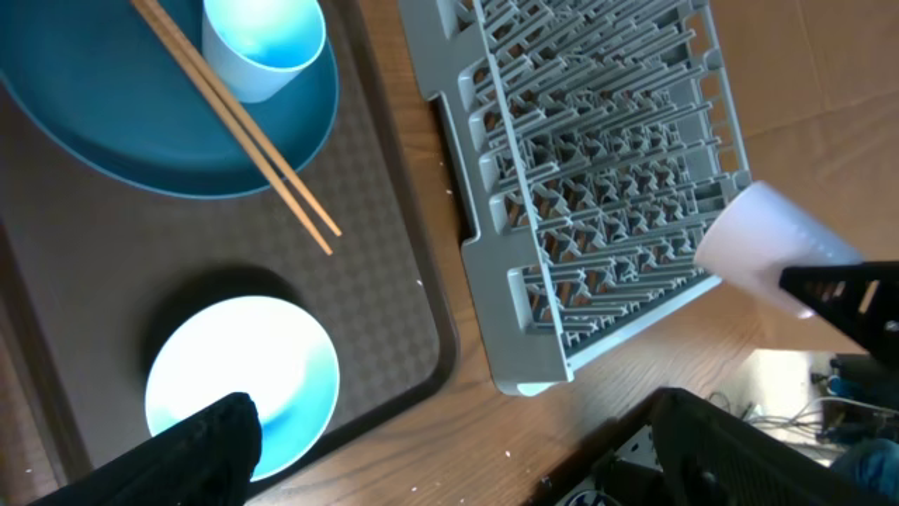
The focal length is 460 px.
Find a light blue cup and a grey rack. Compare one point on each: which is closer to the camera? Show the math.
Light blue cup: at (263, 34), depth: about 34.4 cm
Grey rack: at (600, 162), depth: about 59.9 cm
Comparison: 34.4 < 59.9
Closer: light blue cup
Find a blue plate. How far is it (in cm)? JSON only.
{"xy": [94, 79], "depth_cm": 30.6}
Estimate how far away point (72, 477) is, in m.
0.278
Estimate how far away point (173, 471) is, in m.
0.069
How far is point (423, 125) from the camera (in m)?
0.469
